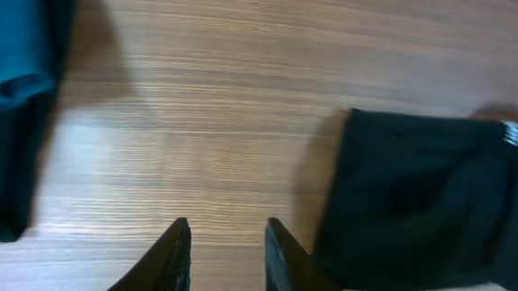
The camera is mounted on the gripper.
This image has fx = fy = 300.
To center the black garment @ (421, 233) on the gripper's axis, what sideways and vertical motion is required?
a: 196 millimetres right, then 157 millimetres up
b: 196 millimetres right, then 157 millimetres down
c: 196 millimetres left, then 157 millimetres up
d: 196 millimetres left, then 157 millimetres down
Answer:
b
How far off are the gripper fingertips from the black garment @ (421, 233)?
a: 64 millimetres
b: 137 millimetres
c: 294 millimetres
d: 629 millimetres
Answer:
c
